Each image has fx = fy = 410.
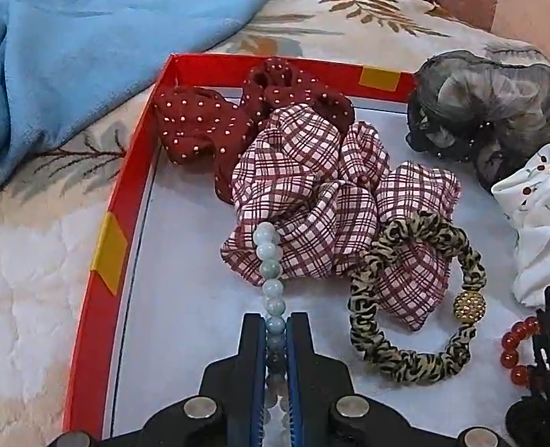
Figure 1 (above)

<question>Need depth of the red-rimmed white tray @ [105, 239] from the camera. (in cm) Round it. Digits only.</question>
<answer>13</answer>
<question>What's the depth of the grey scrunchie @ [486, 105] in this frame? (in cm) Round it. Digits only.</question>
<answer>17</answer>
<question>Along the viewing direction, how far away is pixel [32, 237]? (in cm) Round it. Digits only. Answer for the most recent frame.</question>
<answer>17</answer>
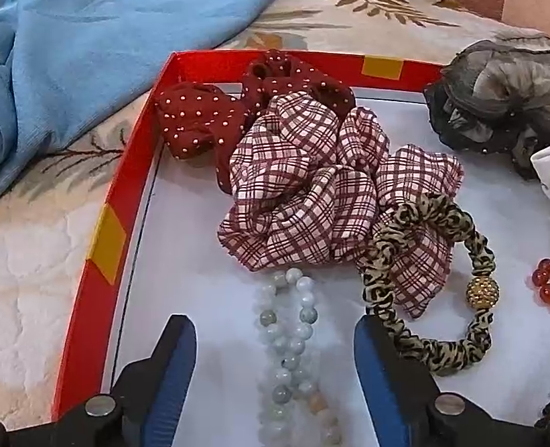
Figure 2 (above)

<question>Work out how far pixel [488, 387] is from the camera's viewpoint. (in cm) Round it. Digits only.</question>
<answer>12</answer>
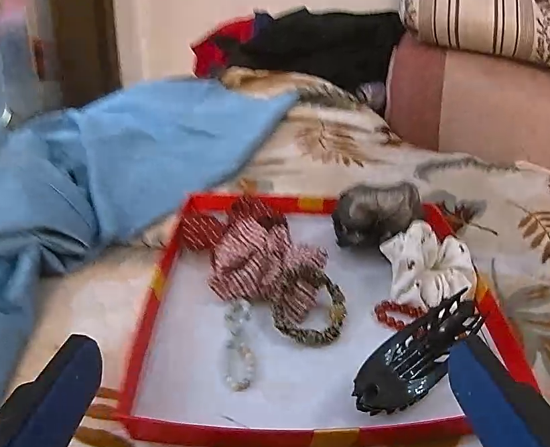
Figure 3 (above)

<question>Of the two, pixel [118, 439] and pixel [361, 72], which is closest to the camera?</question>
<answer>pixel [118, 439]</answer>
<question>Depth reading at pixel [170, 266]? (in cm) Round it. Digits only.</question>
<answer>35</answer>
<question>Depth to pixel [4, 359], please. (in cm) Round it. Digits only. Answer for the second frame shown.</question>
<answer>13</answer>
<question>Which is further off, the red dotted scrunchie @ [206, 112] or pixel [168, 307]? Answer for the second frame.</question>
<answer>red dotted scrunchie @ [206, 112]</answer>
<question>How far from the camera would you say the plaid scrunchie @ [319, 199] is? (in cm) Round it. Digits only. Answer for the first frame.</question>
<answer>14</answer>
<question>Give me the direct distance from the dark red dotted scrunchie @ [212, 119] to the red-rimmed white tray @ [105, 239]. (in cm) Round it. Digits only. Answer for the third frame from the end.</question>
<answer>7</answer>
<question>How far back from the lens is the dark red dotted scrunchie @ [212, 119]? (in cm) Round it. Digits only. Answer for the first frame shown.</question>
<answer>18</answer>
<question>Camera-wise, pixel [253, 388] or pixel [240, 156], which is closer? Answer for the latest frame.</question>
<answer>pixel [253, 388]</answer>
